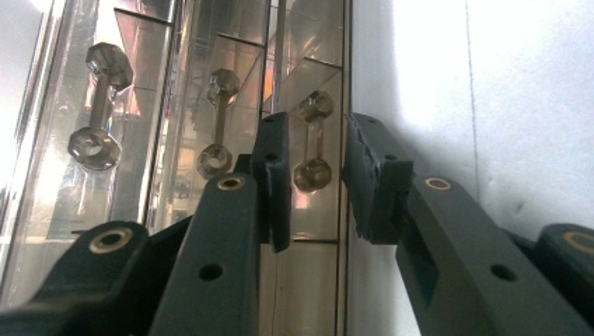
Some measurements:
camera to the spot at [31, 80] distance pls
About 0.084 m
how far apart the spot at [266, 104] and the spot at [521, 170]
About 0.072 m
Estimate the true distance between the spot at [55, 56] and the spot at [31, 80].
About 0.009 m
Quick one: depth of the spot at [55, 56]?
About 0.087 m
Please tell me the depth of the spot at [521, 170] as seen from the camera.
About 0.062 m
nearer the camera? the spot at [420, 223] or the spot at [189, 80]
The spot at [420, 223]
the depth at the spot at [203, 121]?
About 0.101 m
